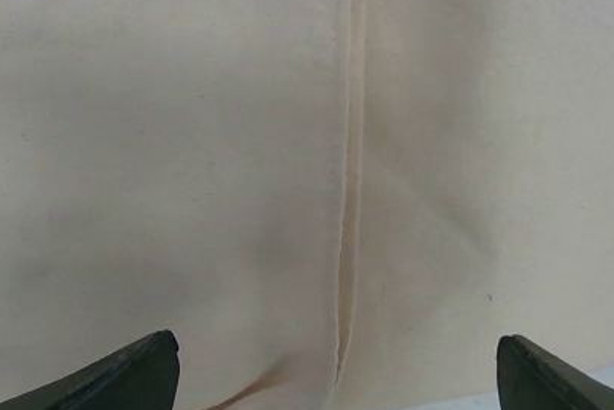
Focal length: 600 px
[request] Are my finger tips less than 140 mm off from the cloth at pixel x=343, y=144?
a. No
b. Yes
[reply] b. Yes
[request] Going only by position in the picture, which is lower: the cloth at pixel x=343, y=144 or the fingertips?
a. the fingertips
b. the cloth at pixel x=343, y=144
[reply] a. the fingertips
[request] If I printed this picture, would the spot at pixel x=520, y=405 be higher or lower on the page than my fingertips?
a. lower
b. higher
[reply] a. lower
